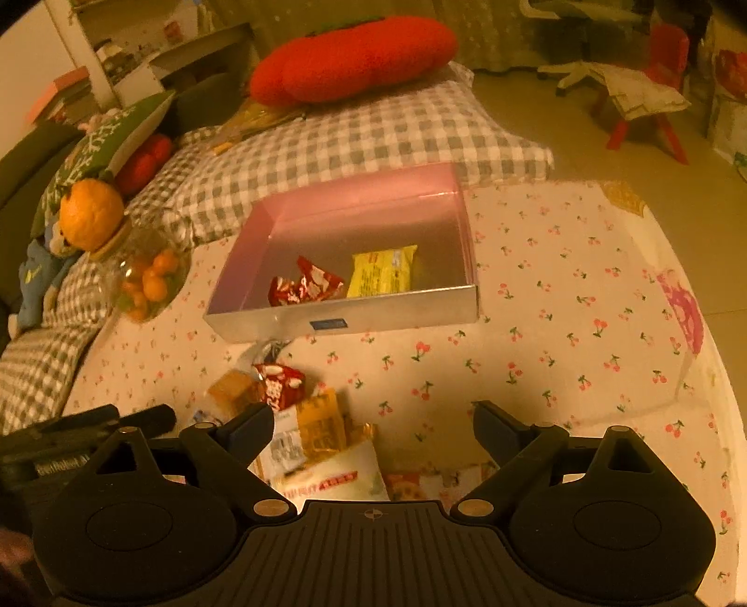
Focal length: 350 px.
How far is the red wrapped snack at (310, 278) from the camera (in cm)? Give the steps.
Physical span ≈ 6.5 cm
Opposite edges: (271, 283), (337, 275)
Span in the image = √((337 − 271)² + (283 − 275)²) = 66 px
Distance from the camera = focal length × physical span / span in the image = 350 × 6.5 / 66 = 34.5 cm
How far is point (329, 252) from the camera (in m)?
0.389
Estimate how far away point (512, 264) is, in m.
0.311
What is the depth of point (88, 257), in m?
0.490
